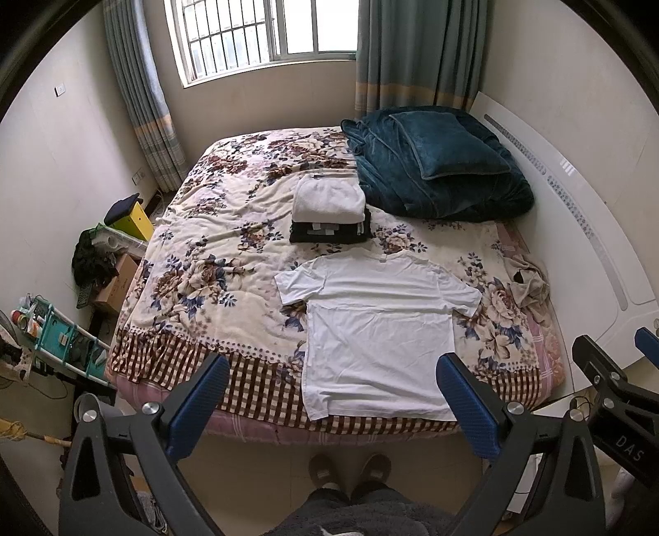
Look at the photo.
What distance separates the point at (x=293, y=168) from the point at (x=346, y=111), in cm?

~72.7 centimetres

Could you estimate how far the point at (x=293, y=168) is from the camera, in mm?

1059 millimetres.

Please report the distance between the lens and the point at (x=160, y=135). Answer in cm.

129.2 centimetres.

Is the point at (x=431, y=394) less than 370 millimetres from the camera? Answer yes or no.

No.

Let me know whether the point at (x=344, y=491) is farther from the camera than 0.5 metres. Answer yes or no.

Yes.

